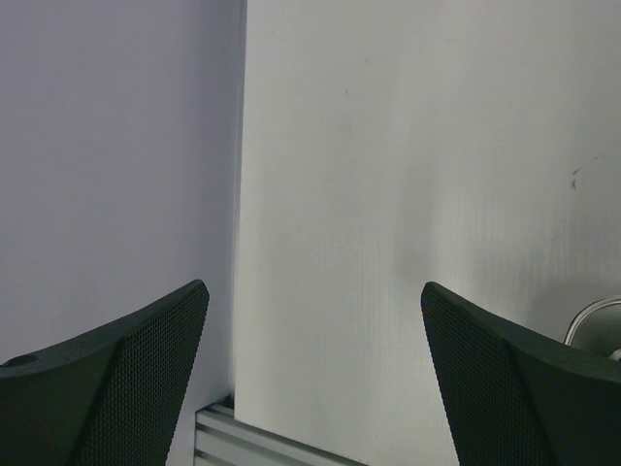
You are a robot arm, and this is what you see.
How far off is point <360, 419> from whoever took this picture? Give it in metres. Leave out the unit.
=> 0.322
How far off is point <297, 295> from whoever took this picture? Give it in metres. Leave out the unit.
=> 0.353
How far off is point <208, 122> from whoever took this picture? Give it in metres. Leave out the unit.
=> 0.406
How far off is point <209, 316> from whoever took this picture? Give it in metres. Leave out the unit.
=> 0.421
How far off is point <585, 183> from whoever took this picture? Give it in metres. Leave out the unit.
=> 0.246
How far off is point <499, 425> from whoever took this picture? Give it in metres. Leave out the unit.
=> 0.087
i need the depth for point <267, 135>
Give it in metres. Leave out the unit.
=> 0.371
What is the direct line distance between point <585, 183> and point <360, 419>? Give it in metres. Leave out the unit.
=> 0.248
